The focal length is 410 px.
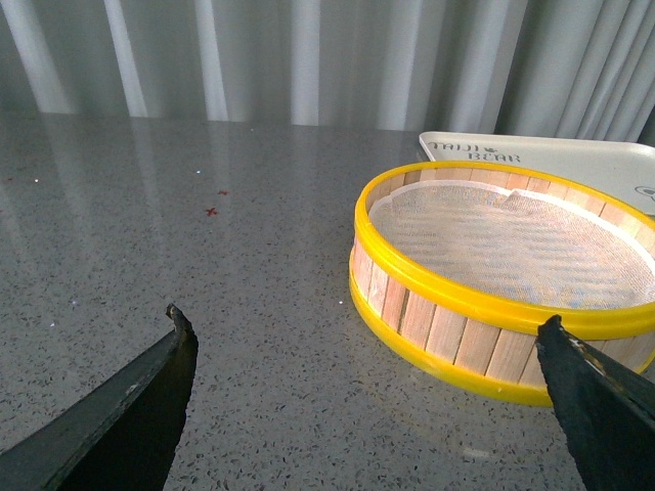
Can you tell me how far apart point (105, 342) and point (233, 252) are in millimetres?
127

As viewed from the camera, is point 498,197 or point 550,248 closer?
point 550,248

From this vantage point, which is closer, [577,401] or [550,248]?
[577,401]

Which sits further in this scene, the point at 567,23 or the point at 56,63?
the point at 56,63

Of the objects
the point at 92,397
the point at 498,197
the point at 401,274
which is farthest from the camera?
the point at 498,197

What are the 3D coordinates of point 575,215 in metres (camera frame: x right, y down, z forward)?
(0.214, -0.031, 0.348)

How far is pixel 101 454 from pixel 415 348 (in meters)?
0.20

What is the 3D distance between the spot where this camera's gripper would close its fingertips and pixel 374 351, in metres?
0.17

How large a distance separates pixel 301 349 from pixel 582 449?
0.19 meters

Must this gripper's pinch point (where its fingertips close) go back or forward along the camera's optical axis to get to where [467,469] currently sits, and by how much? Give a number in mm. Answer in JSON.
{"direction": "forward", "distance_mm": 97}

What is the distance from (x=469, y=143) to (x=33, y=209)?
0.61 meters

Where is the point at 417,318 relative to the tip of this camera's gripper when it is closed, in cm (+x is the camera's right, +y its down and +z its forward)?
(4.3, 1.7, 13.5)

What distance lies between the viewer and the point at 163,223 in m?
0.39

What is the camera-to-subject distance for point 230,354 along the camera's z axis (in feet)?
0.83

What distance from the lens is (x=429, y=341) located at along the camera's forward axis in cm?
23.7

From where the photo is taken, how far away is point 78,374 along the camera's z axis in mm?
235

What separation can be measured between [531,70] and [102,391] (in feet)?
2.51

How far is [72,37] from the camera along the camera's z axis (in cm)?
65.5

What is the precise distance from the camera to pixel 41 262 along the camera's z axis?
332mm

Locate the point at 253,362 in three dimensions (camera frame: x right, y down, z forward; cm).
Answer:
(-4.5, 6.7, 24.8)

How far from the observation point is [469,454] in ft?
0.67

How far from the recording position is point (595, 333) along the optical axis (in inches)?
7.92

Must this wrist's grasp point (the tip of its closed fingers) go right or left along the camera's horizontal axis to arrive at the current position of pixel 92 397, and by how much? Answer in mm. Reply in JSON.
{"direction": "left", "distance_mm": 50}

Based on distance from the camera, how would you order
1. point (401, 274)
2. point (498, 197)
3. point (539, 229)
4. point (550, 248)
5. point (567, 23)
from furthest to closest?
point (567, 23), point (498, 197), point (539, 229), point (550, 248), point (401, 274)

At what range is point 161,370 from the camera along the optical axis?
0.08 metres

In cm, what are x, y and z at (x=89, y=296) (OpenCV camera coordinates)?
(-17.3, 3.3, 29.7)

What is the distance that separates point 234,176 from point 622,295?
1.336 feet
